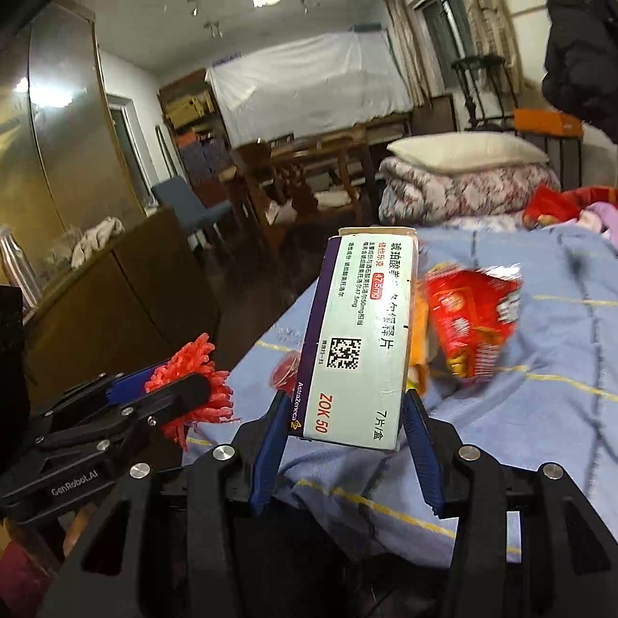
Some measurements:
Query: What's the distance from my viewpoint to the medicine box? Roughly is fine.
Result: 12 cm
Query: Looking at the picture, what's the actual width of the medicine box? Roughly is fine.
Result: 5 cm
Query: From the camera, how far is the bed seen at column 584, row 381? Roughly is fine.
Result: 20 cm
